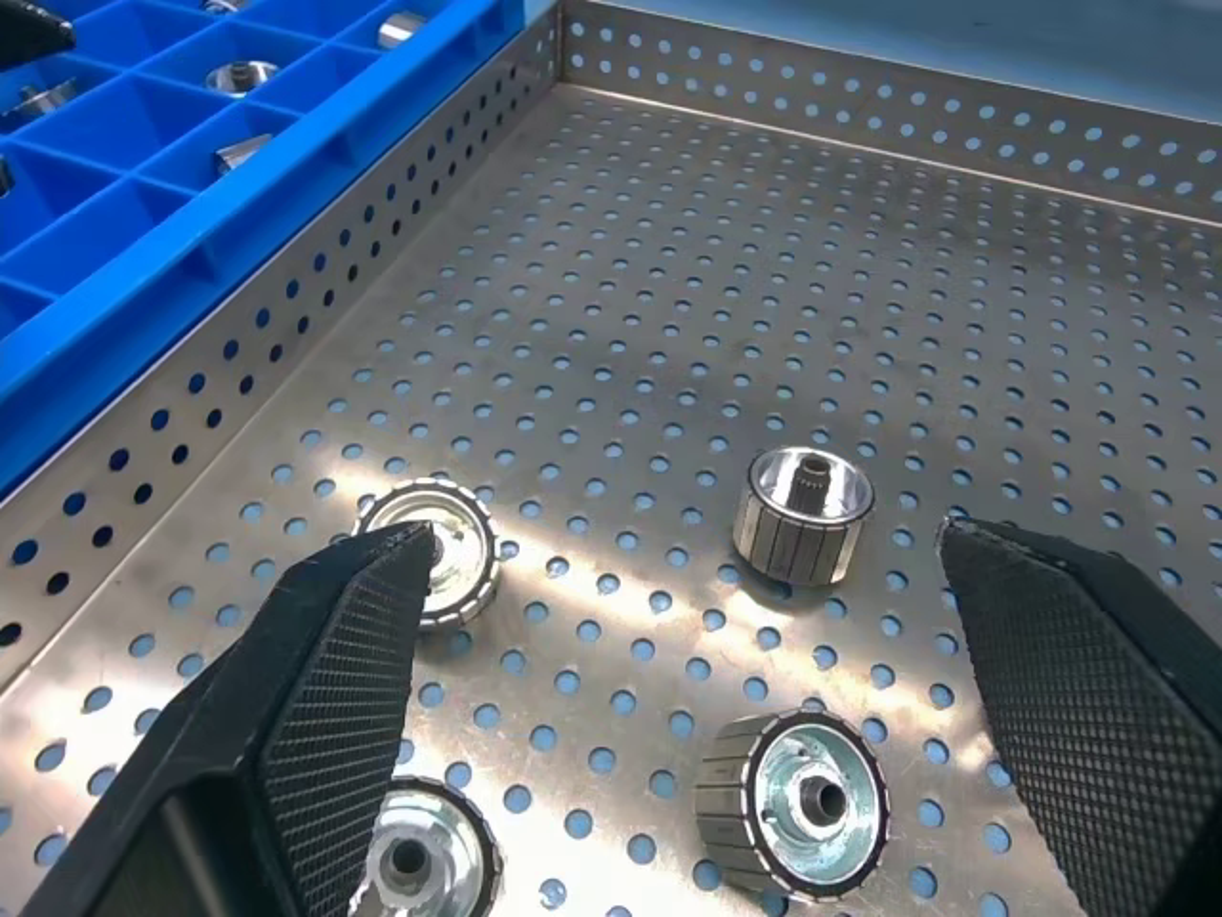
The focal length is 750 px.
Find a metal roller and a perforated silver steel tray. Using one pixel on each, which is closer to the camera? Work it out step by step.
Metal roller: pixel (804, 505), depth ≈ 21.4 cm
Perforated silver steel tray: pixel (655, 295), depth ≈ 31.2 cm
Compare the depths: 21.4 < 31.2
Closer: metal roller
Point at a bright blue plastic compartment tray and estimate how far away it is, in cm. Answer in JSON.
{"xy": [96, 167], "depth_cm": 26.0}
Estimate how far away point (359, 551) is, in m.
0.09
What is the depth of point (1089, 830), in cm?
7.2
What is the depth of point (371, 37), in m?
0.37
